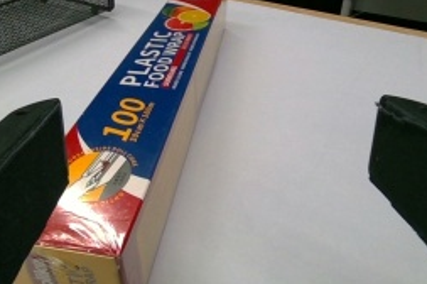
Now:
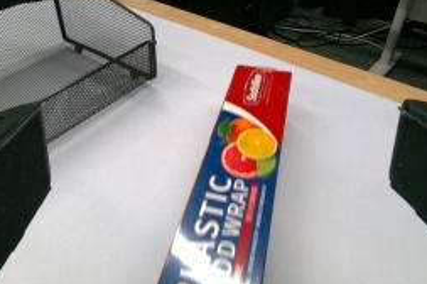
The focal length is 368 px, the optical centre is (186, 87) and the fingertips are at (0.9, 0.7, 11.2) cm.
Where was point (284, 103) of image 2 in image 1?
out of view
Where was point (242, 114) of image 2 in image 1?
[183, 4]
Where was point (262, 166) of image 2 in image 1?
[196, 25]
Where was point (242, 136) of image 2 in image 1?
[182, 13]
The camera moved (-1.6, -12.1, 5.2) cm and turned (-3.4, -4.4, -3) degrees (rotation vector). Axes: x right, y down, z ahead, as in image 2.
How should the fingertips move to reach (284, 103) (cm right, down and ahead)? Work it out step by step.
Match in image 1: out of view, so can't triangulate
Depth ≈ 30.5 cm
Right of the camera = (x − centre x) × depth ÷ focal length = (284 − 186) × 30.5 ÷ 368 = 8.1 cm
Down from the camera = (y − centre y) × depth ÷ focal length = (103 − 87) × 30.5 ÷ 368 = 1.3 cm
Offset = (right, down, depth) − fingertips = (8.1, 1.3, 30.5) − (0.9, 0.7, 11.2) = (7.2, 0.6, 19.3) cm
Between the fingers? no
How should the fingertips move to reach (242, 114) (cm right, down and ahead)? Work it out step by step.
Match in image 1: (183, 4)
Lens distortion: small
With the camera's turn undone = (183, 4) rotated by (3.4, 4.4, 3) degrees = (216, -19)
Parallax in y = -19 − 114 = -133 px
Pixels from centre = -19 − 87 = -106 px
Depth = (focal length × move down − pixels from centre × move ahead) ÷ parallax = (368 × (-12.1) − (-106) × 5.2) ÷ (-133) = (-4452.8 − (-551.2)) ÷ (-133) = -3901.6 ÷ (-133) = 29.3 cm
Right of the camera = (x − centre x) × depth ÷ focal length = (242 − 186) × 29.3 ÷ 368 = 4.5 cm
Down from the camera = (y − centre y) × depth ÷ focal length = (114 − 87) × 29.3 ÷ 368 = 2.1 cm
Offset = (right, down, depth) − fingertips = (4.5, 2.1, 29.3) − (0.9, 0.7, 11.2) = (3.6, 1.4, 18.1) cm
Between the fingers? no
